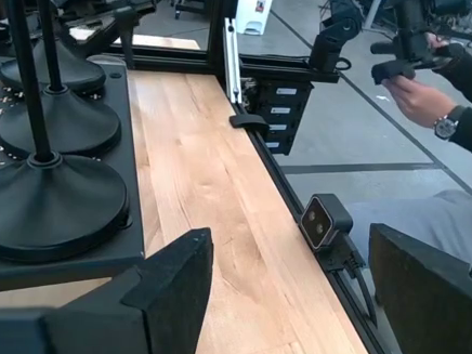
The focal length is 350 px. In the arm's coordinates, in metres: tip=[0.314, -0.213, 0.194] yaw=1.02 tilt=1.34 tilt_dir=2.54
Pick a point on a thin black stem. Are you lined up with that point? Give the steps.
Thin black stem: at (46, 148)
Going straight down, the gripper lands: below the picture
Gap right in the picture ≈ -0.103 m
Gap up in the picture ≈ 0.054 m
Picture right, in the arm's axes = (cos(yaw), sin(yaw)) = (cos(1.02), sin(1.02)) = (0.523, 0.852)
Picture up, in the arm's axes = (-sin(yaw), cos(yaw)) = (-0.852, 0.523)
Move = gap right × picture right + gap up × picture up = -0.103 × (0.523, 0.852) + 0.054 × (-0.852, 0.523) = (-0.100, -0.060) m
New position = tip + move = (0.314, -0.213) + (-0.100, -0.060) = (0.214, -0.273) m
Distance to move = √((-0.100)² + (-0.060)²) = 0.117 m
Lined up (within 0.02 m)? 0.117 ≥ 0.02, so no
